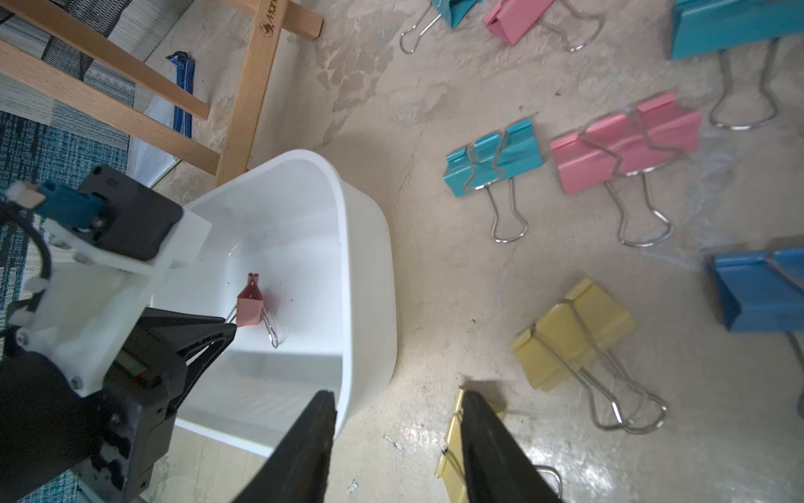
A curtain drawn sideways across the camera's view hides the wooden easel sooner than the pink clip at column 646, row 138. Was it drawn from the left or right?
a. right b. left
b
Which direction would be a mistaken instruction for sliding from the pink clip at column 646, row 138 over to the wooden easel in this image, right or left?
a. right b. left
a
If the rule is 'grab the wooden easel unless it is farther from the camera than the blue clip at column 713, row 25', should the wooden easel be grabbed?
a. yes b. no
b
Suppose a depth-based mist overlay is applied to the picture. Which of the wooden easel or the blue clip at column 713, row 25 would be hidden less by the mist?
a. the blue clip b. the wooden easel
a
